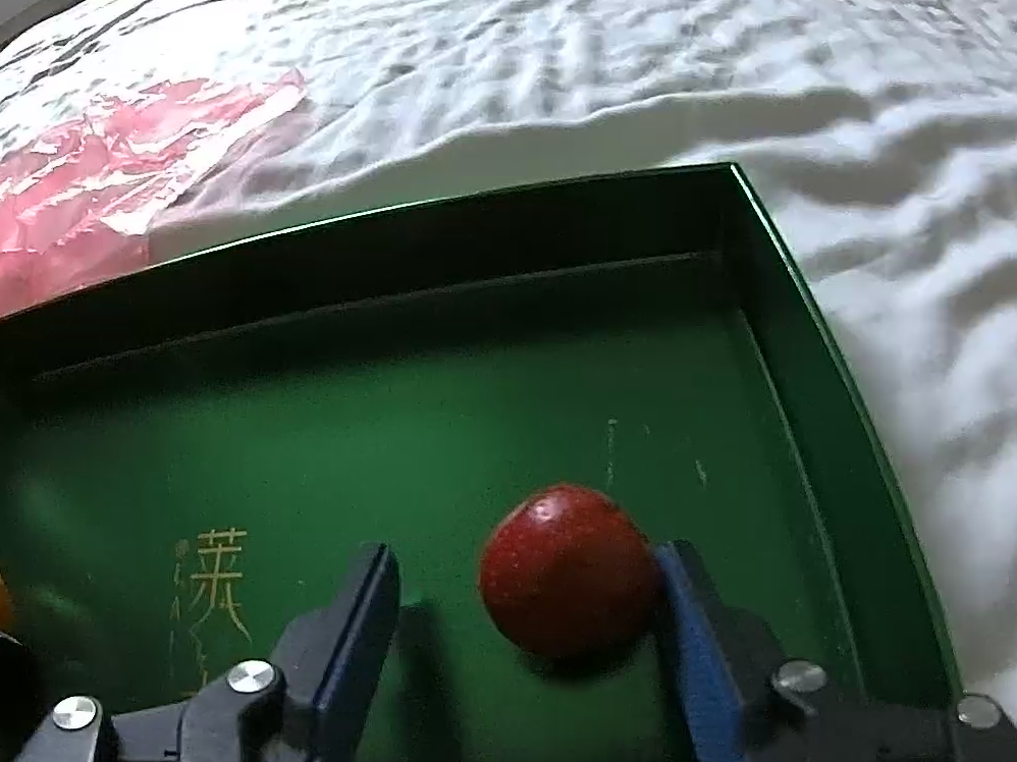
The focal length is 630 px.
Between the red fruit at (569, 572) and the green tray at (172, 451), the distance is 13 cm.
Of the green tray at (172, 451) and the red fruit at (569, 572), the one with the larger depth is the green tray.
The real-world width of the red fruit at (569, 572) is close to 3 cm.
